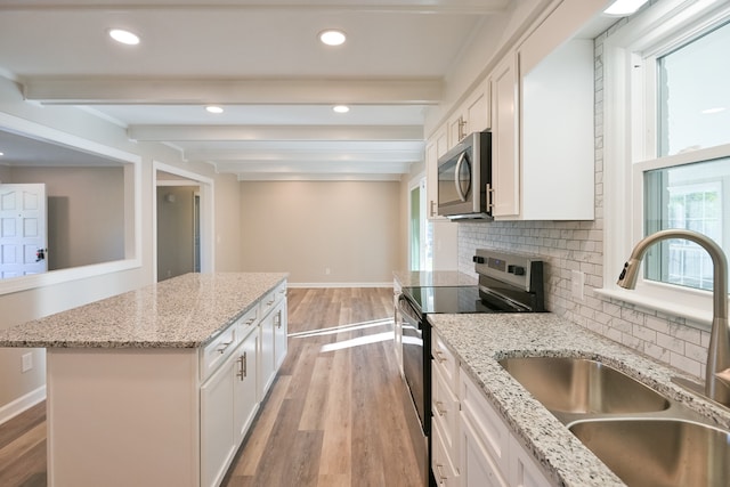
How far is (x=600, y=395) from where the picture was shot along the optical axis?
121 cm

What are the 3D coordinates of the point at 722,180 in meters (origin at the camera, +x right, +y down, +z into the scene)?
(1.05, -0.18, 1.07)

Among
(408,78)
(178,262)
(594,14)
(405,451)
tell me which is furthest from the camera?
(178,262)

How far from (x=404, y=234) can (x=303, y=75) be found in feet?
16.1

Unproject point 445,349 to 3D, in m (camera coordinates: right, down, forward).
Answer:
(0.34, 0.45, 1.56)

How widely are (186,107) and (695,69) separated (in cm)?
345

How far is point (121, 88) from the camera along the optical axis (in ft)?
8.64

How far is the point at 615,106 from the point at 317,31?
1.49 meters

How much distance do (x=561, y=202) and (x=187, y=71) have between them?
8.12ft

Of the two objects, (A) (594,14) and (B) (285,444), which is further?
(B) (285,444)

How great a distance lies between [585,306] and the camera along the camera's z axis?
5.14 ft

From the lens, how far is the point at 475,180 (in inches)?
73.3

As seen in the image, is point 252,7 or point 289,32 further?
point 289,32

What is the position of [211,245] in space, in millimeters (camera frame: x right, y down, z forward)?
(-2561, 38, 6078)

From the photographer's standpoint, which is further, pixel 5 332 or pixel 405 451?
pixel 405 451

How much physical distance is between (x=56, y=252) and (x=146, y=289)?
3722 millimetres

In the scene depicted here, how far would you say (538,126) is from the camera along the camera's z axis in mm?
1498

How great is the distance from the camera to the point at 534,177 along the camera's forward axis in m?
1.51

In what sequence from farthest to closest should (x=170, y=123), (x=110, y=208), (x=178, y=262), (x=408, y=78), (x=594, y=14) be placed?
(x=178, y=262) → (x=110, y=208) → (x=170, y=123) → (x=408, y=78) → (x=594, y=14)

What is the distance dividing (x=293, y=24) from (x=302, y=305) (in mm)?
4791

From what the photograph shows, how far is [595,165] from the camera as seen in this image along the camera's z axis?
150cm

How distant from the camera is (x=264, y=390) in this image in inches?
103

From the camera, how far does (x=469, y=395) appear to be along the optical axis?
125 centimetres
